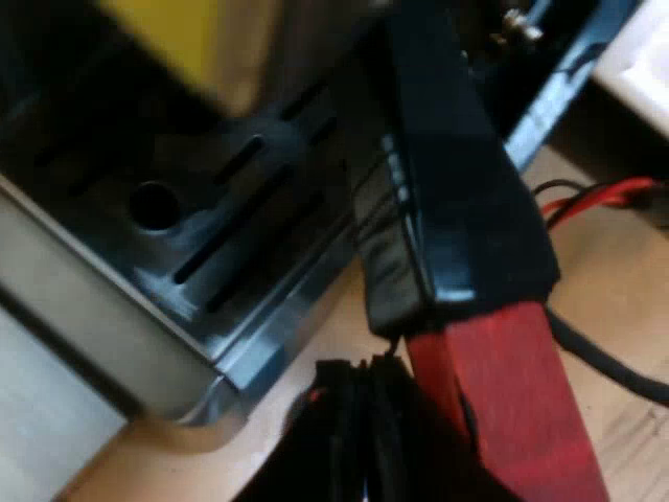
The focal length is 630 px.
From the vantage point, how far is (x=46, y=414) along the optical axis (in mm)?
204

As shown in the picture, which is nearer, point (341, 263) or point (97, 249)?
point (97, 249)

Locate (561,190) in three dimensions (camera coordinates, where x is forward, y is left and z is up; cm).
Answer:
(36.0, -12.4, 4.3)

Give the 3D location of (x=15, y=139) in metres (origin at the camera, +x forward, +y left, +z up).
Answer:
(0.221, 0.113, 0.044)

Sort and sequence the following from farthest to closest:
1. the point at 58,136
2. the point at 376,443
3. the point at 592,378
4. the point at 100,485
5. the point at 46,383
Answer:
the point at 592,378 → the point at 100,485 → the point at 58,136 → the point at 46,383 → the point at 376,443

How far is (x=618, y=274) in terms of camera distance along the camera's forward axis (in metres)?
0.35

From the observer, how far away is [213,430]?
0.23 m

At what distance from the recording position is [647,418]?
13.02 inches

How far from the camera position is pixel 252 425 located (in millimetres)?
271

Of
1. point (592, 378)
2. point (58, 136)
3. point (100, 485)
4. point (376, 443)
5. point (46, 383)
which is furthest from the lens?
point (592, 378)

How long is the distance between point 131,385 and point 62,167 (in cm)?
8.0

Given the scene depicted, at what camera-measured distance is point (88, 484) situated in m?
0.25

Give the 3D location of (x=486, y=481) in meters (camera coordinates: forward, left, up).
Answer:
(0.076, -0.017, -0.026)

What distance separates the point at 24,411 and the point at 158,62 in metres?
0.14

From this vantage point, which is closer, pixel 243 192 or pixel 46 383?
pixel 46 383

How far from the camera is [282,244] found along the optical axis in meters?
0.24

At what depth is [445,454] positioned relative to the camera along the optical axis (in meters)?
0.08

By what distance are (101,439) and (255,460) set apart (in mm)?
78

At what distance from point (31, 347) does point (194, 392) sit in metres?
0.05

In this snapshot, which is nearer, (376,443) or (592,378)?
(376,443)

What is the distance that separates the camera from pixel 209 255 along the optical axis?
23.0cm

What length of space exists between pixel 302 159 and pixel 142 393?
0.11 m

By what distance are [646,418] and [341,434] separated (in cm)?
29.4
